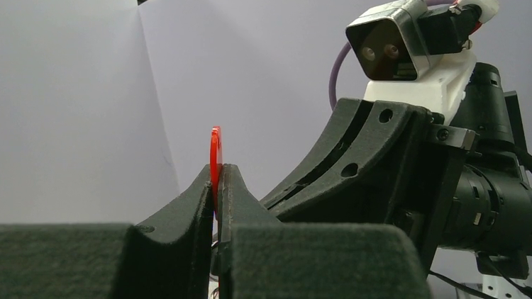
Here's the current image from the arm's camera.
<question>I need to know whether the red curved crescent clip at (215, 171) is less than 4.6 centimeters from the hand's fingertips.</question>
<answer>yes</answer>
